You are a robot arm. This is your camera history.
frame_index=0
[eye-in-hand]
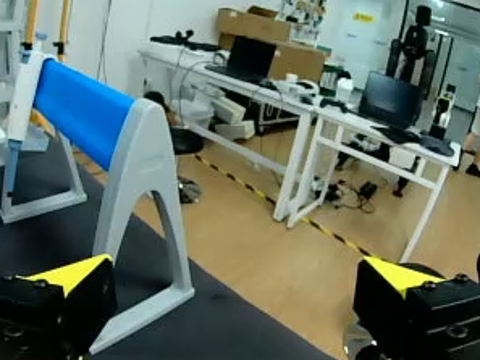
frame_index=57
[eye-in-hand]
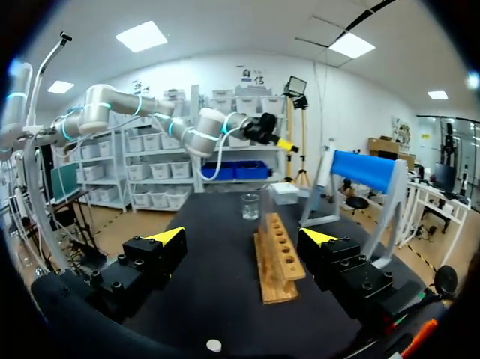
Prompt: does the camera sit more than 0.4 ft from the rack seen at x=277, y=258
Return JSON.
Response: {"value": true}

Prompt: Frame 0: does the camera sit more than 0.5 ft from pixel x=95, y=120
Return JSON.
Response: {"value": true}

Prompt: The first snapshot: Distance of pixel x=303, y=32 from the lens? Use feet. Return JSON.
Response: {"value_ft": 14.9}

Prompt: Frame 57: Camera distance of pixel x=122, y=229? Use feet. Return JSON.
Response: {"value_ft": 5.2}

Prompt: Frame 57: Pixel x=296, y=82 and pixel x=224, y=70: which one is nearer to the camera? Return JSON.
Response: {"value": "pixel x=296, y=82"}

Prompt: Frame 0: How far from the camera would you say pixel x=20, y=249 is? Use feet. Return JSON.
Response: {"value_ft": 1.4}

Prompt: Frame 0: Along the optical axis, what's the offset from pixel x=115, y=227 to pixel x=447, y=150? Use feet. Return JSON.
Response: {"value_ft": 3.8}

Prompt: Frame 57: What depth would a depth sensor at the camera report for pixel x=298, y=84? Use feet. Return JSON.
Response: {"value_ft": 5.3}

